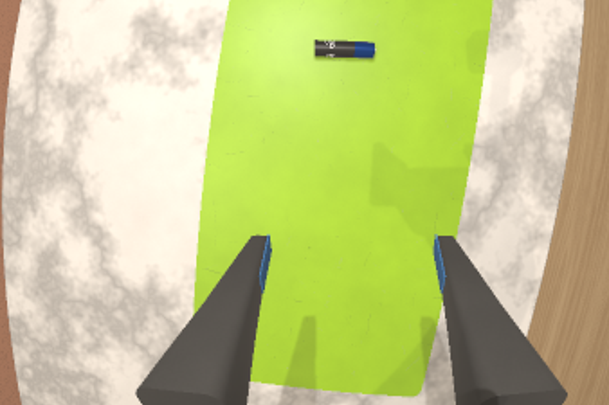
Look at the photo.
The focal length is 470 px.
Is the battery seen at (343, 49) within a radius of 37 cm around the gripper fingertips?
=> Yep.
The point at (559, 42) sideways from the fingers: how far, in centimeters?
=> Roughly 19.8 cm right for the point at (559, 42).
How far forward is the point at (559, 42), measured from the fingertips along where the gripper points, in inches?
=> Close to 10.9 in.
